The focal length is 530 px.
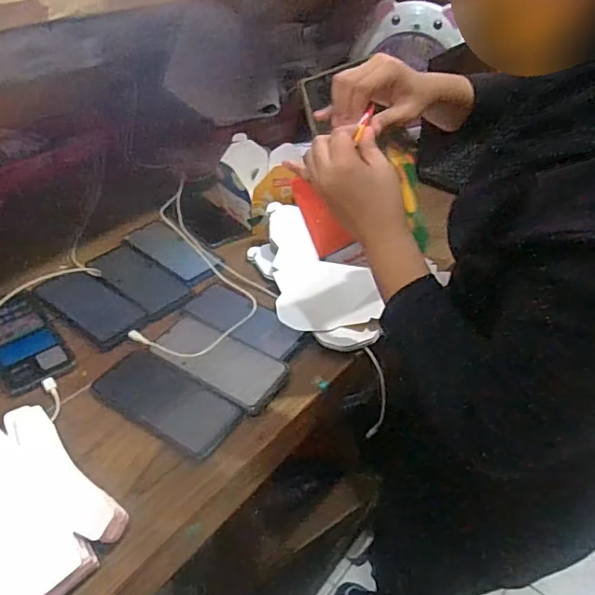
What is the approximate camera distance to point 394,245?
0.467 meters

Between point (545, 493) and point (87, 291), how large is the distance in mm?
866

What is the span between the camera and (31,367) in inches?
24.64

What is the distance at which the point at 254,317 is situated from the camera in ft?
2.294

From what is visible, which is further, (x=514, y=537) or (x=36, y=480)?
(x=514, y=537)

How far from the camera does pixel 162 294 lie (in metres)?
0.727

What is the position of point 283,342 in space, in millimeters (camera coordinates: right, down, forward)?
(-17, 57, 667)

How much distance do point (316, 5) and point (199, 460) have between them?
90.3 cm

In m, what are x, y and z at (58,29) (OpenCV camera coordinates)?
(-0.373, -0.418, 0.828)

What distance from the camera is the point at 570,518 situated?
0.944 metres

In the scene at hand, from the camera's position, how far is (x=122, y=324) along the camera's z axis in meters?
0.679

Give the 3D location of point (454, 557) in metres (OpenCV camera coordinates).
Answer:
(0.320, 0.529, 1.084)

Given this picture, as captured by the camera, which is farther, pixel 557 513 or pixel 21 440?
pixel 557 513

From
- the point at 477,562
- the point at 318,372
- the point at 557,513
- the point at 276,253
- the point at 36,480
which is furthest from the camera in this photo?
the point at 477,562

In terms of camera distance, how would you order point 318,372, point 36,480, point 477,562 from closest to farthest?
point 36,480 → point 318,372 → point 477,562

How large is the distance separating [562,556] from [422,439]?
1.046 ft

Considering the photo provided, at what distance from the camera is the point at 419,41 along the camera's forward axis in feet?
3.418

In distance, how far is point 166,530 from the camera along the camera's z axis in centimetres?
49.4

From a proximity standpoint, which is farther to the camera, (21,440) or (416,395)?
(416,395)

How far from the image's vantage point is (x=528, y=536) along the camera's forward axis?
1003mm

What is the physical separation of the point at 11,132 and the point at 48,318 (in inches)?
14.77

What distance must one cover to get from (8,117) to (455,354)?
2.960ft

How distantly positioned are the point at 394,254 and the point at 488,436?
718 millimetres
